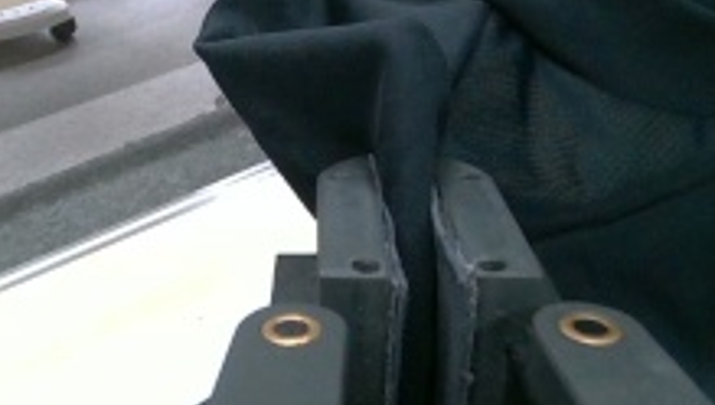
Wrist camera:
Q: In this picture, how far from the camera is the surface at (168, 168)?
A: 139.9 cm
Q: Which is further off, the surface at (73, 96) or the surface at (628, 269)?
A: the surface at (73, 96)
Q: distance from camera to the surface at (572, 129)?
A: 12.9 cm
